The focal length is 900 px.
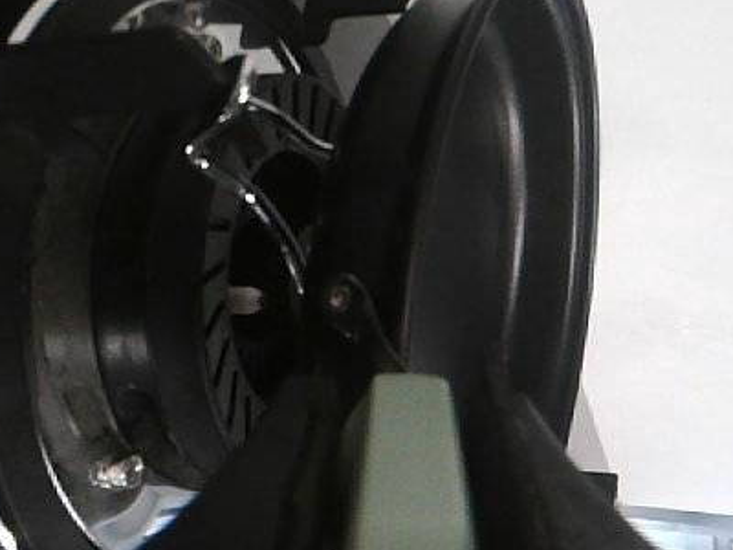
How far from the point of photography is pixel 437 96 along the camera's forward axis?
0.17 m

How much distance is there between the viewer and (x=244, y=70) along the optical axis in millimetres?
150

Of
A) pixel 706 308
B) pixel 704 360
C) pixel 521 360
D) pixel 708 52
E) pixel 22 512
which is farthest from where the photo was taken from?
pixel 704 360

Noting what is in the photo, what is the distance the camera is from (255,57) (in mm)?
261

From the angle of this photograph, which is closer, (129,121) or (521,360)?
(129,121)

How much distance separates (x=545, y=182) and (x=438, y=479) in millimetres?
222

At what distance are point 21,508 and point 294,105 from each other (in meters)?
0.12

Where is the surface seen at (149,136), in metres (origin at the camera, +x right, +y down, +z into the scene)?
(-0.049, -0.032, 0.208)

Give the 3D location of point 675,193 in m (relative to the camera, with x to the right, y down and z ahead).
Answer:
(0.209, -0.055, 0.599)

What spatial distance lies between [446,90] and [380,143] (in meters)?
0.02

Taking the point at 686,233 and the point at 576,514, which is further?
the point at 686,233

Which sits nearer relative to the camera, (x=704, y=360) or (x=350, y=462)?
(x=350, y=462)

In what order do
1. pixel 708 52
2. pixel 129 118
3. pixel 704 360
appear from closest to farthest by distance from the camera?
pixel 129 118, pixel 708 52, pixel 704 360

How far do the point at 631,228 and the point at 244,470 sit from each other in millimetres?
589

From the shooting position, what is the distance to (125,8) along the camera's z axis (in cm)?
20.6

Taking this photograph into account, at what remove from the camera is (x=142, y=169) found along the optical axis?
0.671ft

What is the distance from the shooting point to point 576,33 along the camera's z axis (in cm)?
27.3

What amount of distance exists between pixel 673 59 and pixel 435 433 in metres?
0.45

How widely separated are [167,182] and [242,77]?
0.06m

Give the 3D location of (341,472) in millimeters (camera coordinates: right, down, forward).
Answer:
(-3, 24, 109)

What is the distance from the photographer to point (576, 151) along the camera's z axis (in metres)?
0.30

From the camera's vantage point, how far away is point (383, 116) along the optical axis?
0.17m

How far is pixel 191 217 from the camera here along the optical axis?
0.645 feet
